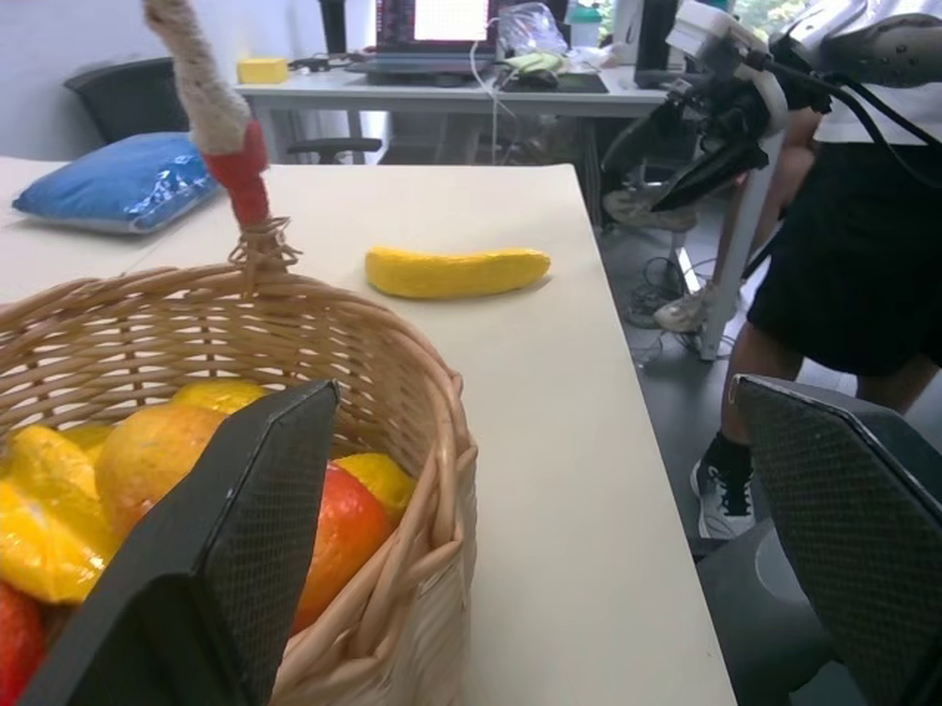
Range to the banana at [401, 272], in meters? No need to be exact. 0.44 meters
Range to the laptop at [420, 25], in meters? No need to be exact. 1.35 meters
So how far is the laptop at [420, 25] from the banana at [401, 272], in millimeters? 1166 millimeters
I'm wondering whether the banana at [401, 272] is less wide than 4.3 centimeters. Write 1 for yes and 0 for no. 1
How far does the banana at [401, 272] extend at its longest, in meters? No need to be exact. 0.14 meters
